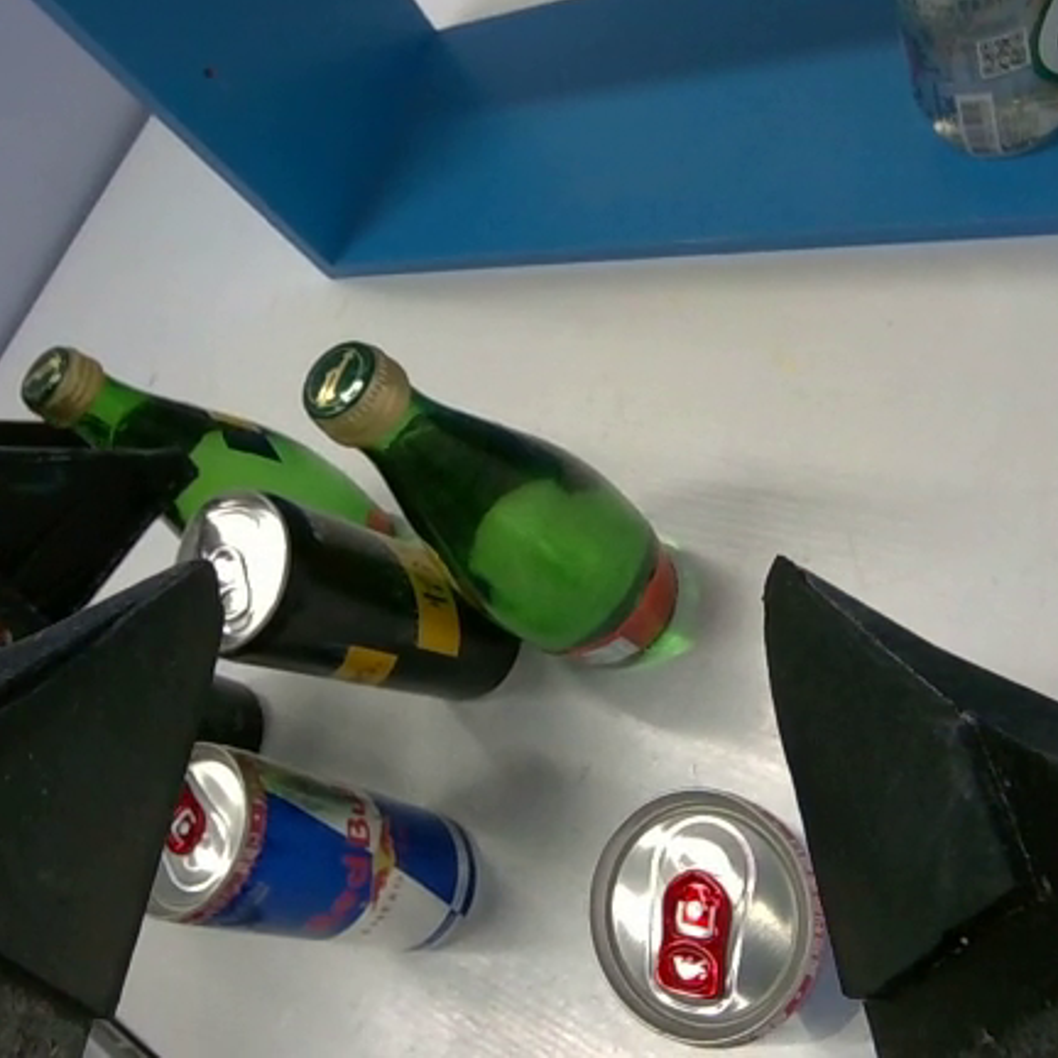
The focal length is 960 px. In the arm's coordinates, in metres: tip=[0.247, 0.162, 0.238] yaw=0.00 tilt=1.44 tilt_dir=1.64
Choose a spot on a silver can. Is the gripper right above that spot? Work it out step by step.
Silver can: pixel (706, 917)
Where the gripper would land: (859, 833)
Offset right in the image: about -0.006 m
Offset up in the image: about -0.037 m
Image right, in the arm's axes = (cos(yaw), sin(yaw)) = (cos(0.00), sin(0.00)) = (1.000, 0.000)
Image up, in the arm's axes = (-sin(yaw), cos(yaw)) = (0.000, 1.000)
Move = offset right * image right + offset up * image up = -0.006 * (1.000, 0.000) + (-0.037) * (0.000, 1.000) = (-0.006, -0.037) m
New position = tip + move = (0.247, 0.162) + (-0.006, -0.037) = (0.241, 0.125) m
Length of the move = sqrt((-0.006)^2 + (-0.037)^2) = 0.037 m
Lined up (within 0.02 m)? 0.037 >= 0.02, so no
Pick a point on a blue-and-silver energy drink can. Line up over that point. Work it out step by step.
Blue-and-silver energy drink can: pixel (275, 851)
Where the gripper would land: (859, 833)
Offset right in the image: about -0.147 m
Offset up in the image: about -0.011 m
Image right, in the arm's axes = (cos(yaw), sin(yaw)) = (cos(0.00), sin(0.00)) = (1.000, 0.000)
Image up, in the arm's axes = (-sin(yaw), cos(yaw)) = (0.000, 1.000)
Move = offset right * image right + offset up * image up = -0.147 * (1.000, 0.000) + (-0.011) * (0.000, 1.000) = (-0.147, -0.011) m
New position = tip + move = (0.247, 0.162) + (-0.147, -0.011) = (0.100, 0.151) m
Length of the move = sqrt((-0.147)^2 + (-0.011)^2) = 0.147 m
Lined up already (within 0.02 m)? 0.147 >= 0.02, so no
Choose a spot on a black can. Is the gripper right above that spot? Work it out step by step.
Black can: pixel (331, 598)
Where the gripper would land: (859, 833)
Offset right in the image: about -0.127 m
Offset up in the image: about 0.064 m
Image right, in the arm's axes = (cos(yaw), sin(yaw)) = (cos(0.00), sin(0.00)) = (1.000, 0.000)
Image up, in the arm's axes = (-sin(yaw), cos(yaw)) = (0.000, 1.000)
Move = offset right * image right + offset up * image up = -0.127 * (1.000, 0.000) + 0.064 * (0.000, 1.000) = (-0.127, 0.064) m
New position = tip + move = (0.247, 0.162) + (-0.127, 0.064) = (0.120, 0.226) m
Length of the move = sqrt((-0.127)^2 + 0.064^2) = 0.142 m
Lined up (within 0.02 m)? 0.142 >= 0.02, so no
